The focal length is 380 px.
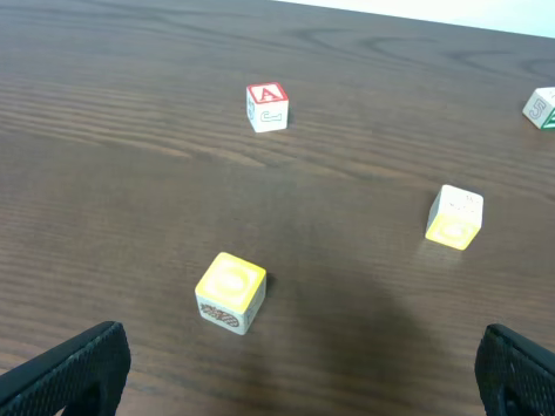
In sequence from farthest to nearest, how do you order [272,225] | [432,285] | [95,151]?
1. [95,151]
2. [272,225]
3. [432,285]

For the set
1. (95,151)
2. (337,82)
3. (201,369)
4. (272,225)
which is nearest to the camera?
(201,369)

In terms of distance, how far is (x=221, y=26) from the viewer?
1.579 feet

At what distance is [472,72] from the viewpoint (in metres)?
0.442

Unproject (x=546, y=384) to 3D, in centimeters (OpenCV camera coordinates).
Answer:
(5.0, 3.3, 6.7)

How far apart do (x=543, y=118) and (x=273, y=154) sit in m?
0.274

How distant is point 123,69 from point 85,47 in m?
0.067

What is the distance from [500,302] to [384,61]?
314 millimetres

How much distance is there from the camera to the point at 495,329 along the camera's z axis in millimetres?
86

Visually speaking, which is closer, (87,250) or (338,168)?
(87,250)

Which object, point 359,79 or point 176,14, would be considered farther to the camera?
point 176,14

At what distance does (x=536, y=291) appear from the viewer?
0.249 m

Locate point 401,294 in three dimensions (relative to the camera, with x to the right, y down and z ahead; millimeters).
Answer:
(81, 57, 244)

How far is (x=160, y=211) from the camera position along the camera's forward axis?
0.280 metres

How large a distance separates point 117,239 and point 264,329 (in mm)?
118

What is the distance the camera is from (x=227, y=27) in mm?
480

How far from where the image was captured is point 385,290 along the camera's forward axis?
0.245 metres

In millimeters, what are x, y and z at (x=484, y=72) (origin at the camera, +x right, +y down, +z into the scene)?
(250, -165, 444)

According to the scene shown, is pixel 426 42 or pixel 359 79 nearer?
pixel 359 79

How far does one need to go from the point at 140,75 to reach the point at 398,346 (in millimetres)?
351

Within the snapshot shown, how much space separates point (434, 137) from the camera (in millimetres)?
354

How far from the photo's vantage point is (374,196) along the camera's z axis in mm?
300

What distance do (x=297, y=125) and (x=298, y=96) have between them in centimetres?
4.8
